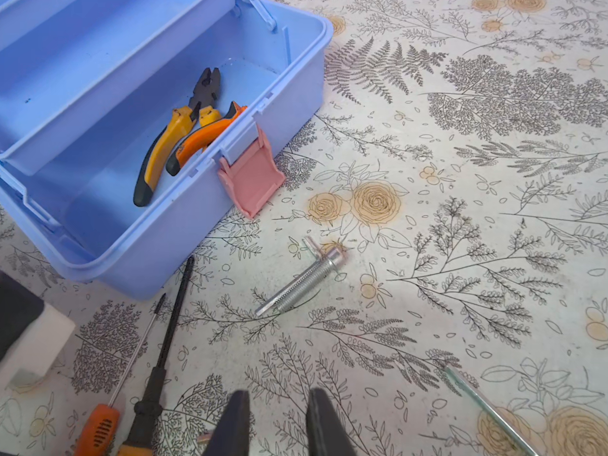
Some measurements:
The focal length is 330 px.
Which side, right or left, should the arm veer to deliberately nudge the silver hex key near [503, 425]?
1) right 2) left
1
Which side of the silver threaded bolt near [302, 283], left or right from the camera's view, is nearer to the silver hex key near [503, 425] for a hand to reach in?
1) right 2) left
1
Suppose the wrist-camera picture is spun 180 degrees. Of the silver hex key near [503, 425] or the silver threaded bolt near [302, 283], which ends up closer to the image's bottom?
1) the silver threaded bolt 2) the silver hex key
1
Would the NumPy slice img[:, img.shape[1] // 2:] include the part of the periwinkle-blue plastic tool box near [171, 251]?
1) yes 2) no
2
